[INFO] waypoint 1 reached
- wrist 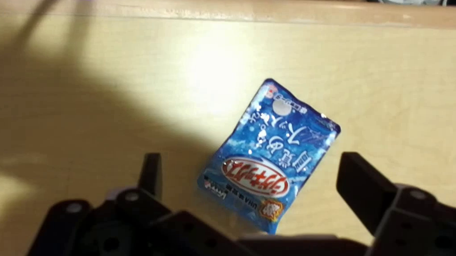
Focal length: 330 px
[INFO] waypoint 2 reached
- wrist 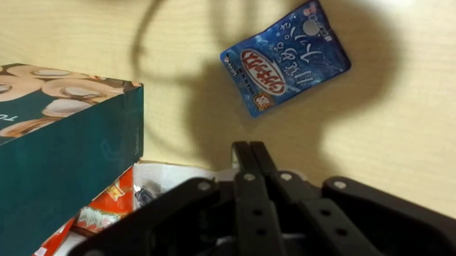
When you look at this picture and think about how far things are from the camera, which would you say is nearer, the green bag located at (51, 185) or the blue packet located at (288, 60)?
green bag
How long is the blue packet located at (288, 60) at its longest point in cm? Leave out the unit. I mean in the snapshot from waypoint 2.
11.9
